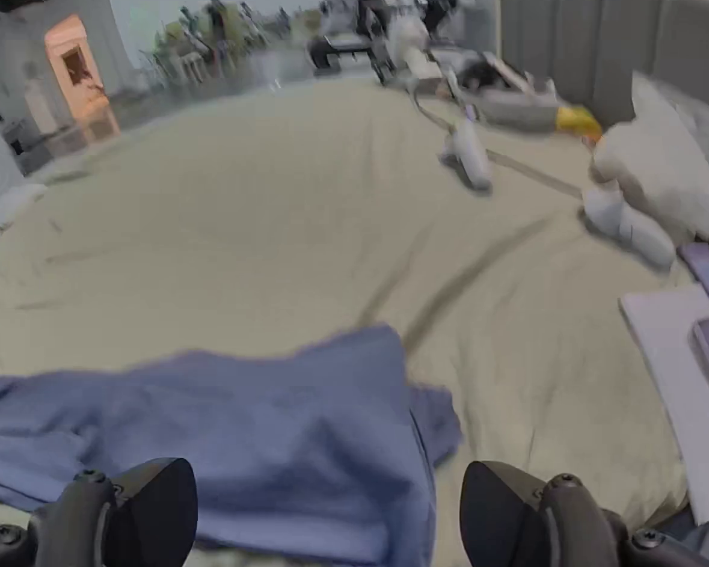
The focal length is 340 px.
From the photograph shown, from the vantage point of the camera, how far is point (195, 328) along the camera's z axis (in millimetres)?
284

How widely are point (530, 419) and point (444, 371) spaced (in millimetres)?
72

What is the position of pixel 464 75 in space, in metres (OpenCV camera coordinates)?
(0.247, -0.462, 0.649)

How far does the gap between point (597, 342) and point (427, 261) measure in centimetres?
17.1

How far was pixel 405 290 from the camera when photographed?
297 mm

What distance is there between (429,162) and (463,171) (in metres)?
0.052

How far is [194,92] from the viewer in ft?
12.731

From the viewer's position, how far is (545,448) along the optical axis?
0.189 m

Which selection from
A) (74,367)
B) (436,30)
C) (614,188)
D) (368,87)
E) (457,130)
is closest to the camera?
(74,367)

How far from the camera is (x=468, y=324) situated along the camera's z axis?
0.266 metres

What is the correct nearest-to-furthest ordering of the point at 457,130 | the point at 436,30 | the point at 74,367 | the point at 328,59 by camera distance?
1. the point at 74,367
2. the point at 457,130
3. the point at 436,30
4. the point at 328,59

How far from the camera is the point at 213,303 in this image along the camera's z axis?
30.4 cm

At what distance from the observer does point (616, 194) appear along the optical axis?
32.8cm

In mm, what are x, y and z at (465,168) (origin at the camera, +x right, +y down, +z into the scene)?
(146, -152, 420)

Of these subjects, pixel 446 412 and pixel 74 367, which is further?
pixel 74 367

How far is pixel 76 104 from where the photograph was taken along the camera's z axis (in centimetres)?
512.1

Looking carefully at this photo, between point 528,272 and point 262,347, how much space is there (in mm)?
252

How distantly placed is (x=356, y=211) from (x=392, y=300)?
0.465 ft

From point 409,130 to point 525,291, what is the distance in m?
0.390

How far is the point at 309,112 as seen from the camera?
0.685 m

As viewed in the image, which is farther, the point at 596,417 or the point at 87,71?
the point at 87,71

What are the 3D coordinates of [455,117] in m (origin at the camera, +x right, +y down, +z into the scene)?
(0.196, -0.320, 0.596)

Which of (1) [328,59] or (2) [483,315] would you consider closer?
(2) [483,315]
